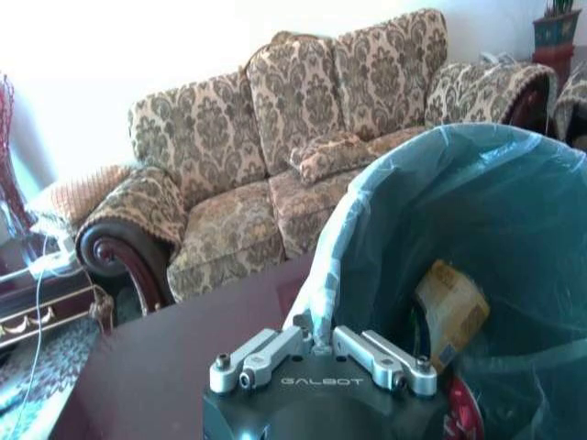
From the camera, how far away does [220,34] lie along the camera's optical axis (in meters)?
1.948

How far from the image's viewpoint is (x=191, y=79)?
1.991m

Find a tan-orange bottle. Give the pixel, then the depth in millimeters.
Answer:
(449, 307), 268 millimeters

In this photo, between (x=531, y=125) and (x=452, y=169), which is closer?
(x=452, y=169)

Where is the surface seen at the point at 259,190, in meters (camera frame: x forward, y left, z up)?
(1.730, 0.229, 0.145)

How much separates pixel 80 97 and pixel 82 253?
105.6cm

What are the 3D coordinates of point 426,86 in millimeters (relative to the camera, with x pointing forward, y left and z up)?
(1922, -835, 667)

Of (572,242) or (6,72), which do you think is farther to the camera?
(6,72)

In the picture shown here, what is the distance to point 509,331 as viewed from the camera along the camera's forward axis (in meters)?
0.267

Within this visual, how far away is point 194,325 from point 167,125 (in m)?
1.197

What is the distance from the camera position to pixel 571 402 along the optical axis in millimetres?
237

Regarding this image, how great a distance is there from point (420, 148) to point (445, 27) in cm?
208.0

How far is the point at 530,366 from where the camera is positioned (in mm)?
249

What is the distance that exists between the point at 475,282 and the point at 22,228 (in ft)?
7.947

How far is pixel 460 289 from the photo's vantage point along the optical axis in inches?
10.57

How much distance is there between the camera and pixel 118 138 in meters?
2.002

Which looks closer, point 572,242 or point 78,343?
point 572,242

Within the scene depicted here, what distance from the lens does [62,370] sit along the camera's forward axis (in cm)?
159.1
